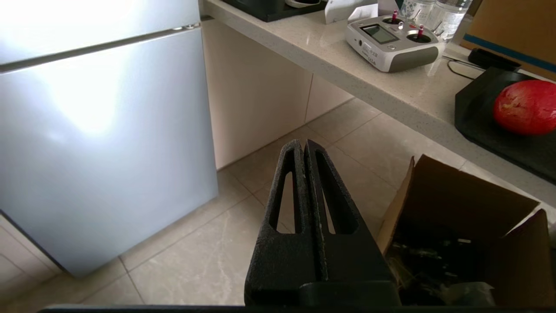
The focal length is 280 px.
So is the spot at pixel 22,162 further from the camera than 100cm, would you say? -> No.
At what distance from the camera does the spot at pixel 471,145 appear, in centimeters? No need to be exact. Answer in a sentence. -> The camera sees the spot at pixel 471,145 at a depth of 44cm.
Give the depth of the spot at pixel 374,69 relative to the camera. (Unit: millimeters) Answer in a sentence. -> The estimated depth of the spot at pixel 374,69 from the camera is 571mm.
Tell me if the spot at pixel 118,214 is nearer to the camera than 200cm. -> Yes.
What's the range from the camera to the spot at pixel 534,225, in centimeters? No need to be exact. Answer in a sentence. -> The camera is separated from the spot at pixel 534,225 by 98cm.
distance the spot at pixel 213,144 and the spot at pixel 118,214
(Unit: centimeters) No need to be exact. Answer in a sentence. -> The distance from the spot at pixel 213,144 to the spot at pixel 118,214 is 41cm.
